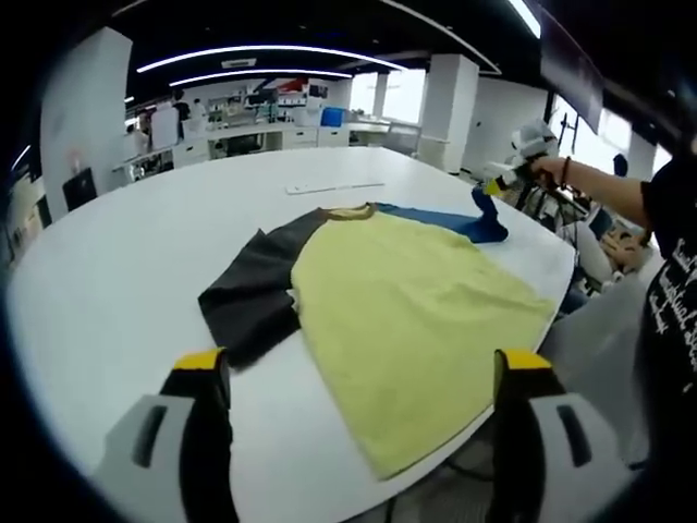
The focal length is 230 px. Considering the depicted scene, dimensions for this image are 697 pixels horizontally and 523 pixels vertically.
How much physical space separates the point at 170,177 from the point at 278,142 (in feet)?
5.95

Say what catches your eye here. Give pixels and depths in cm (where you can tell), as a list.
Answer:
- blue sleeve (441, 221): 50.5 cm
- thin pale strip (334, 187): 61.3 cm
- dark grey sleeve (245, 294): 26.0 cm
- white round table (98, 251)

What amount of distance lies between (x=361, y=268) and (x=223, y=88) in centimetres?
692.9

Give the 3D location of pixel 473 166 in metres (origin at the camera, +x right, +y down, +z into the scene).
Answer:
(2.640, -2.097, 4.543)

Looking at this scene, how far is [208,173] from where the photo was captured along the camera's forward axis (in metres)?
0.69

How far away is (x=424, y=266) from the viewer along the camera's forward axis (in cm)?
35.7

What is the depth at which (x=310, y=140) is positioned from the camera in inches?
89.10

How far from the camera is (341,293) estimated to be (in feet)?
0.95

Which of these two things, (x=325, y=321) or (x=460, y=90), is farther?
(x=460, y=90)

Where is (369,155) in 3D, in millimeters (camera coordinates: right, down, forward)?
(54, -500, 1054)

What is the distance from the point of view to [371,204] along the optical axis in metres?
0.52

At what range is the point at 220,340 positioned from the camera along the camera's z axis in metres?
0.20

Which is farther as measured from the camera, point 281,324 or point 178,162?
point 178,162

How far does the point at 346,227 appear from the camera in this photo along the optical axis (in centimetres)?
42.8

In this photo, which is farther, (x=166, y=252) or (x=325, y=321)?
(x=166, y=252)

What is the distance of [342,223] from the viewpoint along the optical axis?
1.438 ft

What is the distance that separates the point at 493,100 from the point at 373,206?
17.562ft
